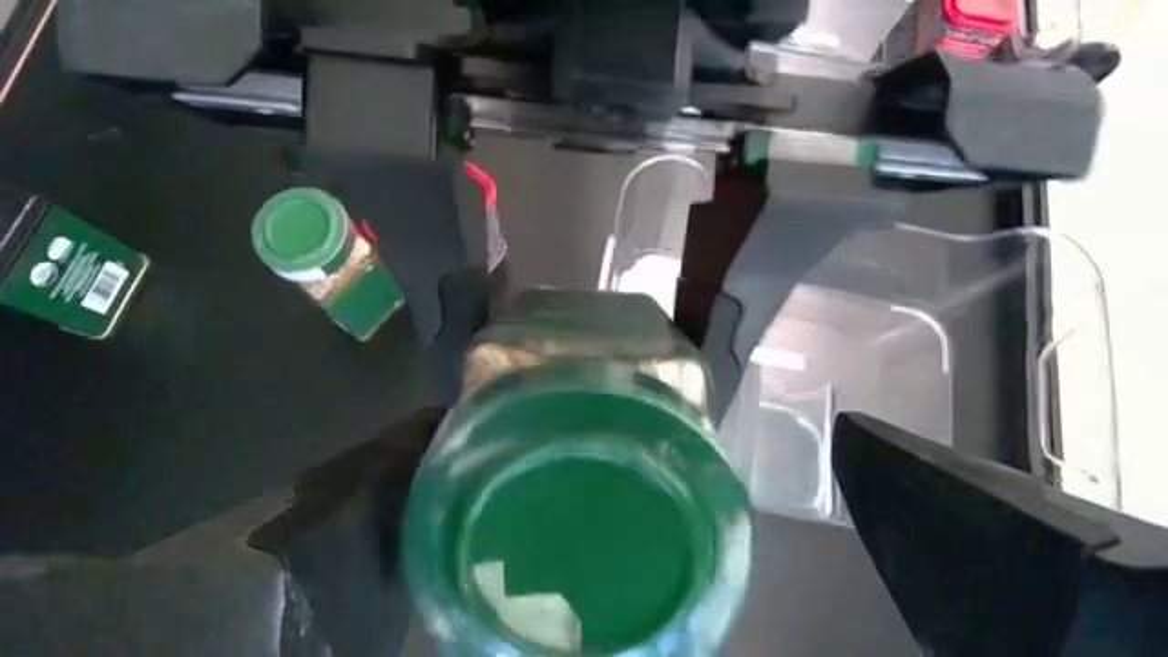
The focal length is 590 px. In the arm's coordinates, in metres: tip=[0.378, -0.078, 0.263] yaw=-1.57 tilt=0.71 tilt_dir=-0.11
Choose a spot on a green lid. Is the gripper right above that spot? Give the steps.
Green lid: at (575, 537)
Going straight down, the gripper lands at: (647, 434)
Offset right in the image ≈ -0.015 m
Offset up in the image ≈ -0.018 m
Image right, in the arm's axes = (cos(yaw), sin(yaw)) = (cos(-1.57), sin(-1.57)) = (0.001, -1.000)
Image up, in the arm's axes = (-sin(yaw), cos(yaw)) = (1.000, 0.001)
Move = offset right * image right + offset up * image up = -0.015 * (0.001, -1.000) + (-0.018) * (1.000, 0.001) = (-0.018, 0.015) m
Target = tip + move = (0.378, -0.078) + (-0.018, 0.015) = (0.360, -0.063) m
Length of the move = sqrt((-0.018)^2 + 0.015^2) = 0.023 m
Lined up (within 0.02 m)? 0.023 >= 0.02, so no
